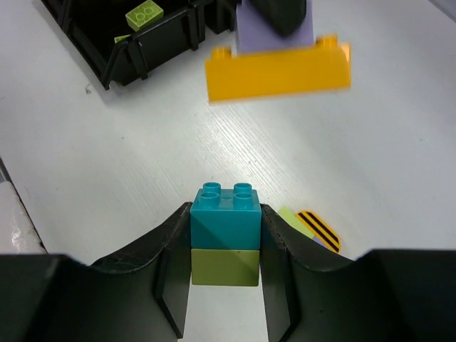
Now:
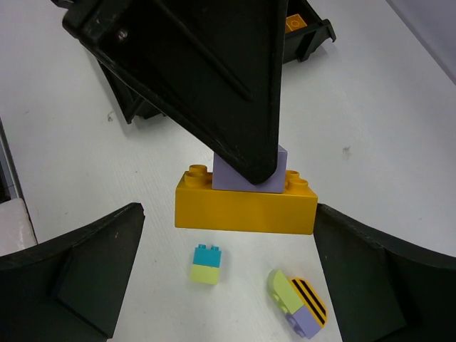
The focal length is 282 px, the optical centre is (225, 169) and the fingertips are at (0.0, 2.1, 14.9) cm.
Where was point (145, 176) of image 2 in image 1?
[132, 141]
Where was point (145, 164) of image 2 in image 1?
[130, 129]
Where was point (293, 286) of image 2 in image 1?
[300, 220]
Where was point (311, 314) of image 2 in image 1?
[323, 244]
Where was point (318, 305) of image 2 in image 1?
[329, 234]
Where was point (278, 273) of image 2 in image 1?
[283, 208]
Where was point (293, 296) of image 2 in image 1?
[303, 228]
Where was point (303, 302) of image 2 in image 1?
[314, 233]
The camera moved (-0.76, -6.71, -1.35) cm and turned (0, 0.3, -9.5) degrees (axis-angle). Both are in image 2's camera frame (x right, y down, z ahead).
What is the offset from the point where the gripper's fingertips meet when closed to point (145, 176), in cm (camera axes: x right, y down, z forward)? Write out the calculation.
In image 1: (132, 141)
Lens distortion: small
With the camera's turn undone = (132, 141) rotated by (0, -0.3, 9.5) degrees = (136, 126)
Disparity in y = 126 - 176 = -50 px
Pixels from centre = 126 - 169 = -43 px
Depth = (focal length * move down - pixels from centre * move ahead) / disparity = (282 * (-6.71) - (-43) * (-1.35)) / (-50) = (-1892.22 - 58.05) / (-50) = -1950.27 / (-50) = 39.0 cm
Right of the camera = (x - centre x) * depth / focal length = (145 - 225) * 39.0 / 282 = -11.1 cm
Down from the camera = (y - centre y) * depth / focal length = (176 - 169) * 39.0 / 282 = 1.0 cm
Offset = (right, down, depth) - fingertips = (-11.1, 1.0, 39.0) - (0.0, 2.1, 14.9) = (-11.1, -1.1, 24.1) cm
Would the fingertips close on that exact spot? no
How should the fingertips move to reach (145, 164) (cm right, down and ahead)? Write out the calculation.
In image 1: (130, 129)
Lens distortion: small
With the camera's turn undone = (130, 129) rotated by (0, -0.3, 9.5) degrees = (136, 114)
Disparity in y = 114 - 164 = -50 px
Pixels from centre = 114 - 169 = -55 px
Depth = (focal length * move down - pixels from centre * move ahead) / disparity = (282 * (-6.71) - (-55) * (-1.35)) / (-50) = (-1892.22 - 74.25) / (-50) = -1966.47 / (-50) = 39.3 cm
Right of the camera = (x - centre x) * depth / focal length = (145 - 225) * 39.3 / 282 = -11.1 cm
Down from the camera = (y - centre y) * depth / focal length = (164 - 169) * 39.3 / 282 = -0.7 cm
Offset = (right, down, depth) - fingertips = (-11.1, -0.7, 39.3) - (0.0, 2.1, 14.9) = (-11.1, -2.8, 24.4) cm
Would the fingertips close on that exact spot? no
